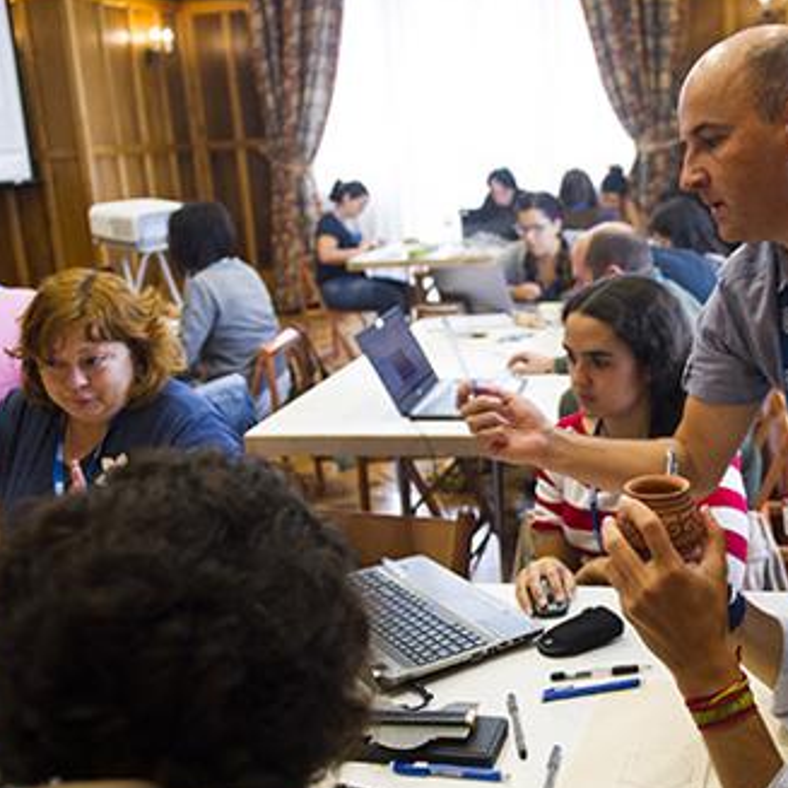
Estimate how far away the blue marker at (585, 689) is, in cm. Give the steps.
Edge pixels: (541, 695), (641, 682)
Real size across the view ≈ 13.9 cm
Size in the image = √((641 - 541)² + (695 - 682)²) = 101 px
Focal length ≈ 1080 px
Distance from the camera = focal length · real size / size in the image = 1080 · 13.9 / 101 = 148.6 cm
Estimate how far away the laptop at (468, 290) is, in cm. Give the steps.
Edge pixels: (435, 286), (509, 286)
Real size across the view ≈ 35.1 cm
Size in the image = 509 - 435 = 74 px
Distance from the camera = focal length · real size / size in the image = 1080 · 35.1 / 74 = 512.3 cm
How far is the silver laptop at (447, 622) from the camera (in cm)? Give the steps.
Edge pixels: (372, 674), (535, 622)
Real size across the view ≈ 26.5 cm
Size in the image = √((535 - 372)² + (674 - 622)²) = 171 px
Distance from the camera = focal length · real size / size in the image = 1080 · 26.5 / 171 = 167.4 cm
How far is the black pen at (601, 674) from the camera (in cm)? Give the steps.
Edge pixels: (548, 677), (643, 668)
Real size across the view ≈ 13.5 cm
Size in the image = √((643 - 548)² + (677 - 668)²) = 95 px
Distance from the camera = focal length · real size / size in the image = 1080 · 13.5 / 95 = 153.5 cm
